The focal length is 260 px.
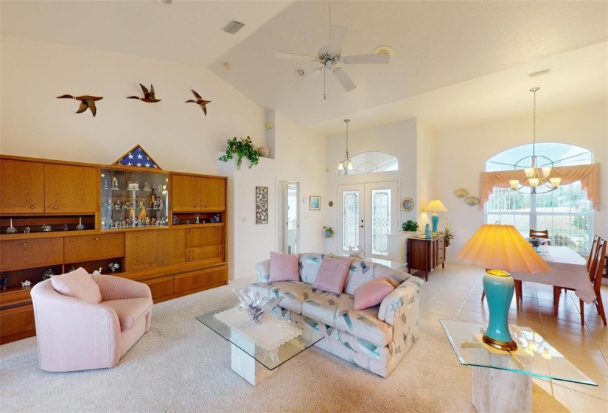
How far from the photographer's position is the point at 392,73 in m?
4.24

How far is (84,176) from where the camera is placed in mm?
3338

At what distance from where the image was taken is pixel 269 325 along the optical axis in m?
2.27

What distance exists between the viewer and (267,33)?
3.84 metres

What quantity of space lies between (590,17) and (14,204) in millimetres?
6694

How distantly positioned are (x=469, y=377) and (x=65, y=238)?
4.61 metres

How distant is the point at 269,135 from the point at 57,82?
356 cm

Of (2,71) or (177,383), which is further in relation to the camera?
(2,71)

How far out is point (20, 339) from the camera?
284 cm

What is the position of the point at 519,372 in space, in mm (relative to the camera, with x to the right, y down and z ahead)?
(1293, 995, 1570)

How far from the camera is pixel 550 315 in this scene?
345cm

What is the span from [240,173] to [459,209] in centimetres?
526

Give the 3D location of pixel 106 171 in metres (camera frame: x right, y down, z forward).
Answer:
(-2.73, -0.48, 3.62)

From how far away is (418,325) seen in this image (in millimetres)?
2969

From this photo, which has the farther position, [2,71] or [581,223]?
[581,223]

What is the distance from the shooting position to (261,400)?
199 cm

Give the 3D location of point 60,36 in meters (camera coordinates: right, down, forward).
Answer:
(-3.16, -2.21, 3.40)

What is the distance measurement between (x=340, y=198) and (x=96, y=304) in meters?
5.79

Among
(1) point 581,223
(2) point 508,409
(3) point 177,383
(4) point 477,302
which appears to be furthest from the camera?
(1) point 581,223

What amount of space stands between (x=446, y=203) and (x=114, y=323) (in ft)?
22.6

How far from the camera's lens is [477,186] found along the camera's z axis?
20.4 ft

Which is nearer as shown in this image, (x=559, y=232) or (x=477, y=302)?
(x=477, y=302)

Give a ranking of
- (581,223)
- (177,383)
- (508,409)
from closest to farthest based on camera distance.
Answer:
(508,409)
(177,383)
(581,223)
